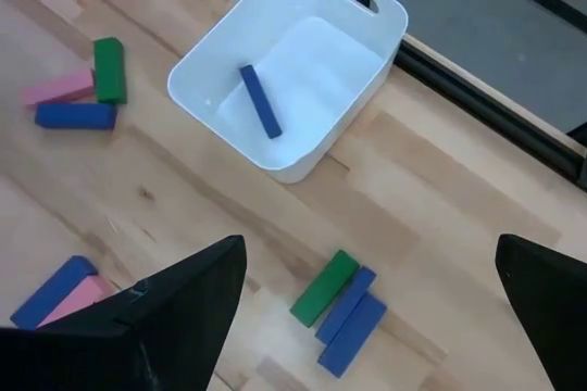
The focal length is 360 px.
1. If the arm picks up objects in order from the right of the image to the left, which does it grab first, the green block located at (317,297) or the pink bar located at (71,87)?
The green block
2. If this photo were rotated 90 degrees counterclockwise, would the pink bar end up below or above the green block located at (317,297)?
Below
